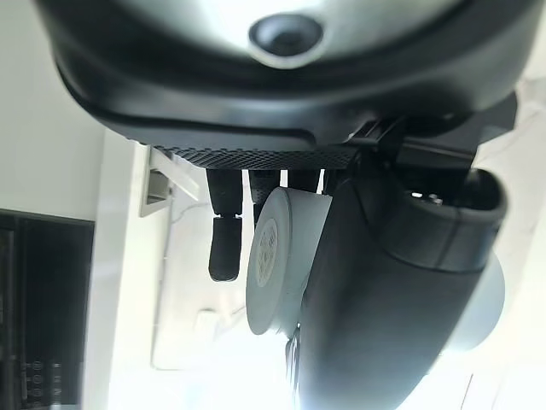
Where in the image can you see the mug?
(278, 257)

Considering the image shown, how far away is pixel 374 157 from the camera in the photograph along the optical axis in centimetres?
6.6

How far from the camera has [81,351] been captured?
0.422 m

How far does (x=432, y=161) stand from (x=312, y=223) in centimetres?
4.7

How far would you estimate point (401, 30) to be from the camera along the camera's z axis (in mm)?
47

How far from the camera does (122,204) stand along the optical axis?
0.383 m

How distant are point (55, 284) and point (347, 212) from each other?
50.1 cm

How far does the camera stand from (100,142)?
0.382 metres

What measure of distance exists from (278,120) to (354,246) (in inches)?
1.45

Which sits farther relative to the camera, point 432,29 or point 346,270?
point 346,270

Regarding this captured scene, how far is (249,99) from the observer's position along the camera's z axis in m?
0.056

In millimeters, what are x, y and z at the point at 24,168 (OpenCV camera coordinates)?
(-365, -65, 361)

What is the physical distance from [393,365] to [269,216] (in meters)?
0.071

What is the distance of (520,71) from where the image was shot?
0.052m

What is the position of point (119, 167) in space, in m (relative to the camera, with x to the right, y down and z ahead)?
(-0.240, -0.068, 0.376)

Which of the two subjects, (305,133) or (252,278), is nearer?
(305,133)

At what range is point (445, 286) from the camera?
0.061 m

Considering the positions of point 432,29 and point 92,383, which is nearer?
point 432,29
